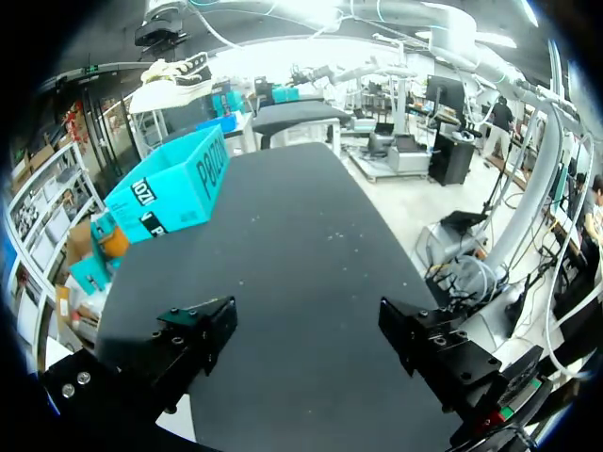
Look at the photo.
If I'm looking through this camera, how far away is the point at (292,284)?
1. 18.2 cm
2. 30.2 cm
2
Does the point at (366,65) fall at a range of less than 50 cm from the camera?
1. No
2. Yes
1
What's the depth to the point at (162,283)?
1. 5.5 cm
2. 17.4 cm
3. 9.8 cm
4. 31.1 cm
4
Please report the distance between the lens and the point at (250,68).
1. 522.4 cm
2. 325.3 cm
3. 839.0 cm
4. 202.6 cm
2
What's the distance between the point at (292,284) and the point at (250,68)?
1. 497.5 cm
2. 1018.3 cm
1
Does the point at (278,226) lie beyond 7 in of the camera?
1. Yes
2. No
1
